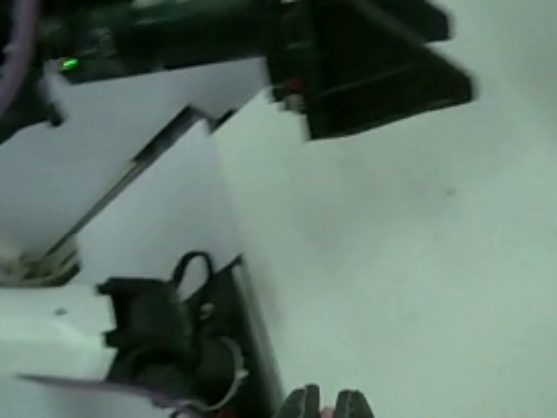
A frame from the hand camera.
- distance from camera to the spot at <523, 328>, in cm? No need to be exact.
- I'd estimate 55 centimetres.
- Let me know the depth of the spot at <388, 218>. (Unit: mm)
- Roughly 673 millimetres.
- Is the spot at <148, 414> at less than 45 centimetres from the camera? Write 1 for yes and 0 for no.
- 0
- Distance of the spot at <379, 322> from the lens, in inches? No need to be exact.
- 25 inches from the camera.
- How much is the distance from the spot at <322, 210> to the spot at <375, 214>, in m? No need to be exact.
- I get 0.06 metres.
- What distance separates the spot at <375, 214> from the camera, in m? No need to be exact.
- Maybe 0.68 metres.
